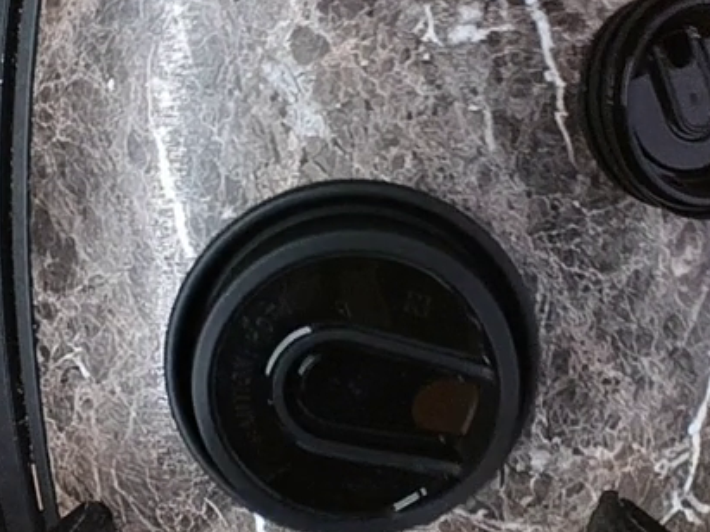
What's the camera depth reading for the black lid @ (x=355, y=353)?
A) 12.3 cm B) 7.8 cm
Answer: A
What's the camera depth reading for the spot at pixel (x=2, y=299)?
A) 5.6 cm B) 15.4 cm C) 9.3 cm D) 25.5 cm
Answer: D
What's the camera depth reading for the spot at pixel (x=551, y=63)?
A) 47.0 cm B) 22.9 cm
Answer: B
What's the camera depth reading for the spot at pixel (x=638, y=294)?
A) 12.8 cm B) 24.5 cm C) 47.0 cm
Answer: B
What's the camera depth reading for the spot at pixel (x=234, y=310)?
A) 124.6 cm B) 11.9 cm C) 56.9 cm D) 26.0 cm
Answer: B
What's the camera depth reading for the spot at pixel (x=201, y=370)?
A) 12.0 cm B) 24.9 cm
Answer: A
